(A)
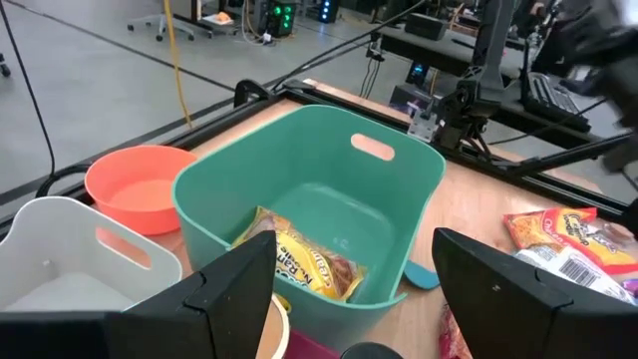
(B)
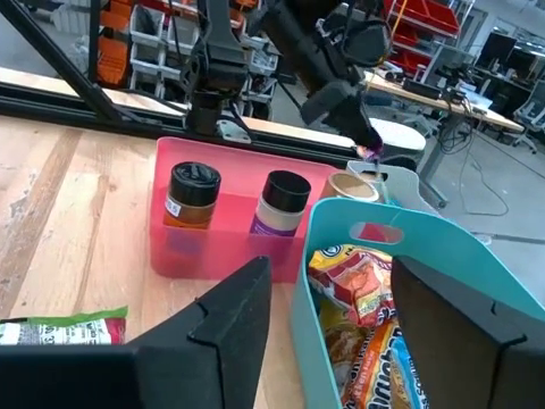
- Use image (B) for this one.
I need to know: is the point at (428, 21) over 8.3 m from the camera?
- No.
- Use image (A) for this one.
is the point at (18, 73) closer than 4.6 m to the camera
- Yes.
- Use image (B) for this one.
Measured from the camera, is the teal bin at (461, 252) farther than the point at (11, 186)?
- No.
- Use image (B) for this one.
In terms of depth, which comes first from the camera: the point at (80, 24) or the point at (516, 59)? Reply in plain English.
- Looking at the point at (80, 24) and the point at (516, 59), the camera sits closer to the point at (80, 24).
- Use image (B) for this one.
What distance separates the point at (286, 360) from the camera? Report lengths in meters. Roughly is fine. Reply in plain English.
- The camera depth at the point at (286, 360) is 0.32 m.
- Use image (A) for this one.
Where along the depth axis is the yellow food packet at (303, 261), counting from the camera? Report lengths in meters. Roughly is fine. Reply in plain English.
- Seen from the camera, the yellow food packet at (303, 261) lies at a depth of 0.28 m.
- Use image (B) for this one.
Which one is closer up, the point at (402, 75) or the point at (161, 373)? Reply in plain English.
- Between the point at (402, 75) and the point at (161, 373), the one that comes first in depth is the point at (161, 373).
